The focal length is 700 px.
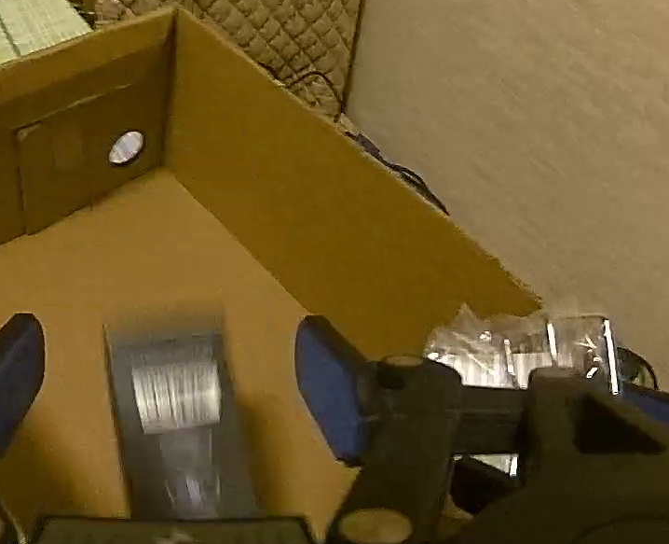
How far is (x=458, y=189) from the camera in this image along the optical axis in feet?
3.126

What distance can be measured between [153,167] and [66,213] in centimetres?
7.1

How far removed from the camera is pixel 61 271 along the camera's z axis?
0.391m

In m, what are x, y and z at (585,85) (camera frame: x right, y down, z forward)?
(0.292, -0.196, 0.734)

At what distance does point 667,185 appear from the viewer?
2.303ft

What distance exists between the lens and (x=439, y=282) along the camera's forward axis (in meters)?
0.331

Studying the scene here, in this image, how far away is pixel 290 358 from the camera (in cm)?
40.2

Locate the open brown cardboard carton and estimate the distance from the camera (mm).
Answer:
(314, 167), 353 mm

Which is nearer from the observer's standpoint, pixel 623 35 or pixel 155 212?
pixel 155 212

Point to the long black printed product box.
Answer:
(179, 410)

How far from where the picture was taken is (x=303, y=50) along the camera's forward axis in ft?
2.980

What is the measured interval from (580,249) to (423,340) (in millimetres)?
542

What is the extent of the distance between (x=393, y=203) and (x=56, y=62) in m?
0.183

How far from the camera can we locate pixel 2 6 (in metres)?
0.525

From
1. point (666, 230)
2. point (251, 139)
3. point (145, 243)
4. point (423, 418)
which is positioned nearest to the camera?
point (423, 418)

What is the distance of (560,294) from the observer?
34.68 inches

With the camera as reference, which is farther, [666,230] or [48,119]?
[666,230]

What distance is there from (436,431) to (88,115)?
1.097 feet

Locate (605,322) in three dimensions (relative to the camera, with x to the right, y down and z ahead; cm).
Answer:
(10.3, 2.2, 24.9)
